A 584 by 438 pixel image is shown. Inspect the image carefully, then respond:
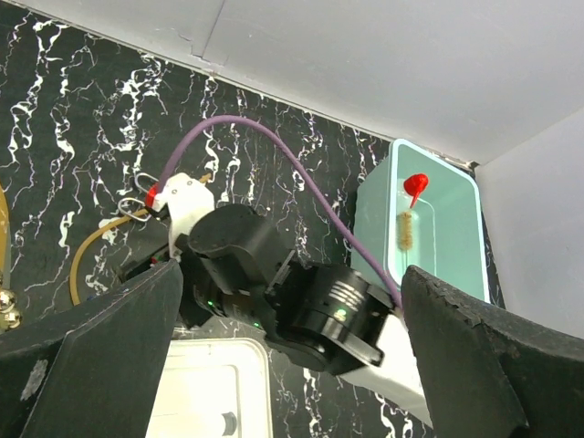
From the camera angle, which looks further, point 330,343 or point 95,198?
point 95,198

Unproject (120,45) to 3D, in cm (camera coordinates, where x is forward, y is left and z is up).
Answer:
(68.7, 29.8, 30.3)

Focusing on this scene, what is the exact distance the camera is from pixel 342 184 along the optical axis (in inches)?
31.63

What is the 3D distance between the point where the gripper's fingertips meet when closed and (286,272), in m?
0.17

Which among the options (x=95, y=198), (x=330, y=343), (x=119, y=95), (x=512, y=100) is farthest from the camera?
(x=512, y=100)

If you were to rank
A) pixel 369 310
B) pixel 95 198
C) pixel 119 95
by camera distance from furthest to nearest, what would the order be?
pixel 119 95
pixel 95 198
pixel 369 310

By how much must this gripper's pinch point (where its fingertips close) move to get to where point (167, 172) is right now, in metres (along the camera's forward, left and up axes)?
(0.255, 0.126, 0.066)

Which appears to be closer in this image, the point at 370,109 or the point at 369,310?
the point at 369,310

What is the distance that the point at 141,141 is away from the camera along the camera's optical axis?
2.073ft

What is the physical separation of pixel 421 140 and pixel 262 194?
49.6cm

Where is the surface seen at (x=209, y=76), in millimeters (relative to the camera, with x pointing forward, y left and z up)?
(754, 157, 272)

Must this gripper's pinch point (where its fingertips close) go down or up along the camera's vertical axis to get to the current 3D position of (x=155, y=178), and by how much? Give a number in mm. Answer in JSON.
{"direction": "up", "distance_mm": 82}

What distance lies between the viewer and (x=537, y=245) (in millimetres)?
887

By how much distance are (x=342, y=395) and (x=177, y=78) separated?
613mm

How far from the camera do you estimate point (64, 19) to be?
25.76 inches

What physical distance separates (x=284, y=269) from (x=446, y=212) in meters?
0.59

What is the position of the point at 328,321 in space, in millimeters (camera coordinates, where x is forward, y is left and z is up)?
(291, -27, -76)

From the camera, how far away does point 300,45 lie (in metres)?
0.73

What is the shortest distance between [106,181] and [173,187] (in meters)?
0.26

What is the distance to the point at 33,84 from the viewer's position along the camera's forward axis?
0.58m

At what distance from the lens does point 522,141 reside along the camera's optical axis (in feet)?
3.22

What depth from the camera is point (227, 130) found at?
724 millimetres

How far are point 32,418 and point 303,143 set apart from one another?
757 millimetres

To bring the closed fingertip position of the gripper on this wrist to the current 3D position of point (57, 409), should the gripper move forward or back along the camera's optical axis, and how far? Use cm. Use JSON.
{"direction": "back", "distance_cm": 7.6}

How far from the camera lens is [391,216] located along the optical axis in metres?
0.62

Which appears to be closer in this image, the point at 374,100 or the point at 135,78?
the point at 135,78

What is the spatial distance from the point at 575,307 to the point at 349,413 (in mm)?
531
